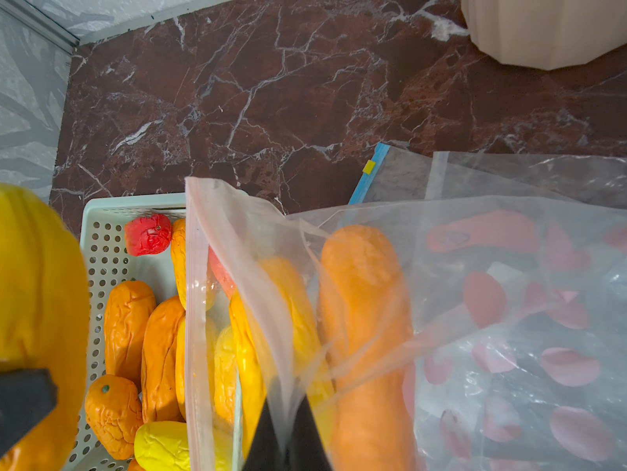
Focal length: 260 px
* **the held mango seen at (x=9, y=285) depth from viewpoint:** 0.085 m
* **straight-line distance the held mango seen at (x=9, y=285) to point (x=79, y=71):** 0.621 m
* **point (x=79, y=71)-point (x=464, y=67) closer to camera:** point (x=464, y=67)
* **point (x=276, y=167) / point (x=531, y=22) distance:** 0.250 m
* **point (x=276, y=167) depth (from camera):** 0.335 m
